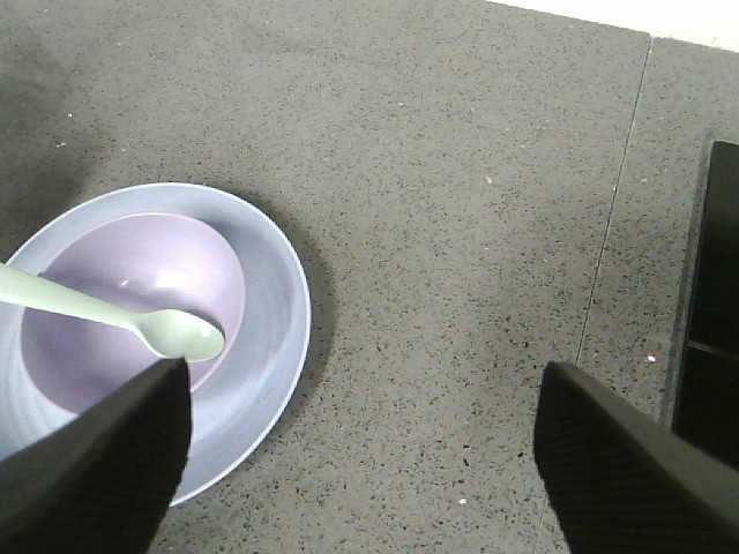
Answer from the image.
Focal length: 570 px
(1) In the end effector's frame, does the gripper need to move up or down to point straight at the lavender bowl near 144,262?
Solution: down
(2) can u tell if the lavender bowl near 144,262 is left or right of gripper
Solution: left
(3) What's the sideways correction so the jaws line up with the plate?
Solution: left by 3.3 inches
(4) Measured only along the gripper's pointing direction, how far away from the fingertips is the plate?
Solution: about 8.3 inches
